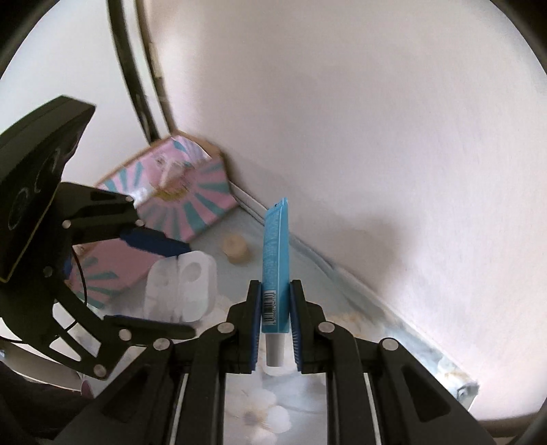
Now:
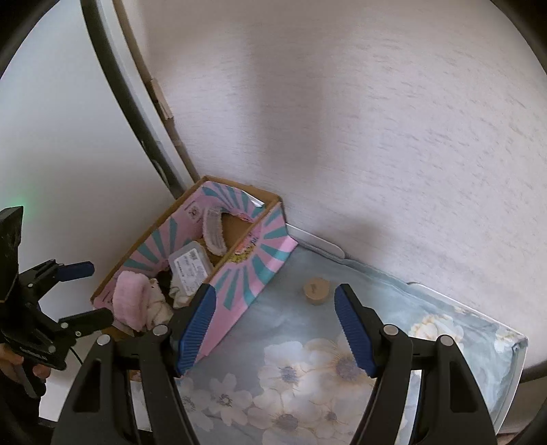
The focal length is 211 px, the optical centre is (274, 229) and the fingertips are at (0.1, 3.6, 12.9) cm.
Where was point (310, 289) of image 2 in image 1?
[228, 244]
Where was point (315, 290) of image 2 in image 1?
[232, 246]
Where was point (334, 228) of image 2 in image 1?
[272, 195]
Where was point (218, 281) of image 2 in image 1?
[145, 212]
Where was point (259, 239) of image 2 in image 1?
[193, 186]
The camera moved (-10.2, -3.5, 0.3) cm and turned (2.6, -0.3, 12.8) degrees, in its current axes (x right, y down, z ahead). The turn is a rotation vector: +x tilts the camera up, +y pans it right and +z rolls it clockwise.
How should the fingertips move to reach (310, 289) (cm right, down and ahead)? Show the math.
Match in image 1: (228, 244)
Lens distortion: small
Corrected for the turn = (228, 244) rotated by (-2.6, 0.3, -12.8) degrees = (234, 263)
Disparity in x = 234 − 310 = -76 px
Pixels from centre = 234 − 274 = -40 px
Depth = (focal length × move right − pixels from centre × move ahead) ÷ disparity = (211 × (-10.2) − (-40) × 0.3) ÷ (-76) = (-2152.2 − (-12)) ÷ (-76) = -2140.2 ÷ (-76) = 28.2 cm
Right of the camera ≈ 5.1 cm
Down from the camera ≈ 8.4 cm
Offset = (right, down, depth) − fingertips = (5.1, 8.4, 28.2) − (0.1, 3.6, 12.9) = (5.0, 4.8, 15.3) cm
Between the fingers? no
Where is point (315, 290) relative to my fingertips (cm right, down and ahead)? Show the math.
Match in image 1: (232, 246)
Lens distortion: small
Corrected for the turn = (232, 246) rotated by (-2.6, 0.3, -12.8) degrees = (239, 264)
Disparity in x = 239 − 315 = -76 px
Pixels from centre = 239 − 274 = -35 px
Depth = (focal length × move right − pixels from centre × move ahead) ÷ disparity = (211 × (-10.2) − (-35) × 0.3) ÷ (-76) = (-2152.2 − (-10.5)) ÷ (-76) = -2141.7 ÷ (-76) = 28.2 cm
Right of the camera ≈ 5.8 cm
Down from the camera ≈ 8.5 cm
Offset = (right, down, depth) − fingertips = (5.8, 8.5, 28.2) − (0.1, 3.6, 12.9) = (5.7, 4.9, 15.3) cm
Between the fingers? no
